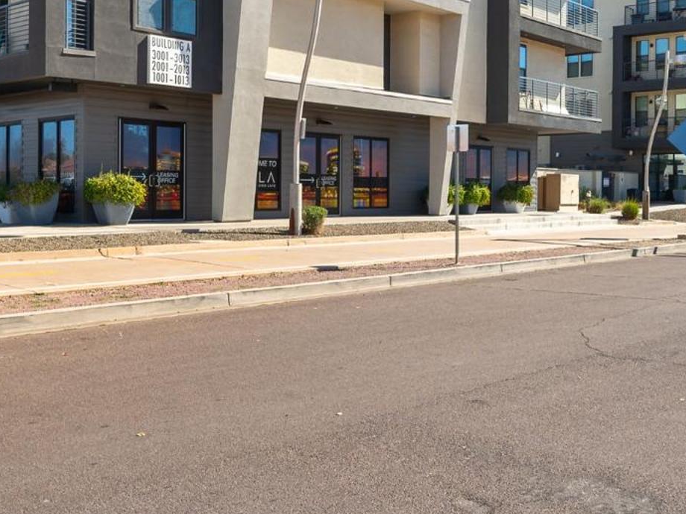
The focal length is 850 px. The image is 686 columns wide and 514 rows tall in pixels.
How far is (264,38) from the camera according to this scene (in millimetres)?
22890

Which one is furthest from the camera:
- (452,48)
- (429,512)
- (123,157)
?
(452,48)

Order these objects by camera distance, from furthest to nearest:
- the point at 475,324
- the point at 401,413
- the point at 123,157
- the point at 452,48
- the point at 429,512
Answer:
1. the point at 452,48
2. the point at 123,157
3. the point at 475,324
4. the point at 401,413
5. the point at 429,512

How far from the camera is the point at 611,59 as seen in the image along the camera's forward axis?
5114 centimetres

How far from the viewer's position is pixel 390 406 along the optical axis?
20.4ft

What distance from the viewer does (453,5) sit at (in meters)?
28.5

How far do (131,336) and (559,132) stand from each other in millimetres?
29282

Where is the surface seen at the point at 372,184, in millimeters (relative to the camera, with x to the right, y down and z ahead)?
(1021, -2508, 29015)

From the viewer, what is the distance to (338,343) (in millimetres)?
8718

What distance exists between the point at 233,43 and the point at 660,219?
70.9ft

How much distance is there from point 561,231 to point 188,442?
23.0 metres

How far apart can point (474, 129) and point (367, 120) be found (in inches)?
236

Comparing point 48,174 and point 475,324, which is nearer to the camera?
point 475,324

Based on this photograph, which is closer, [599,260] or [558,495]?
[558,495]

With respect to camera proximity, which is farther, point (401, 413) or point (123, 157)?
point (123, 157)

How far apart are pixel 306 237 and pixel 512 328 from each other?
37.1 ft

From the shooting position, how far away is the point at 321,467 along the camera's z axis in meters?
4.92

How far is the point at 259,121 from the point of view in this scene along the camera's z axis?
23.0 m

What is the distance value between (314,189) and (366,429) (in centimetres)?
2198

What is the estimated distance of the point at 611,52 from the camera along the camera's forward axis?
51.2 m

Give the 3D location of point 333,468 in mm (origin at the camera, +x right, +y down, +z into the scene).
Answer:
(-48, 1174, 4898)

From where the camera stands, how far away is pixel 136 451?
206 inches

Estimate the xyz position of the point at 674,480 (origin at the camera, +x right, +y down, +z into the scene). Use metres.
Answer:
(1.80, 1.21, 4.70)
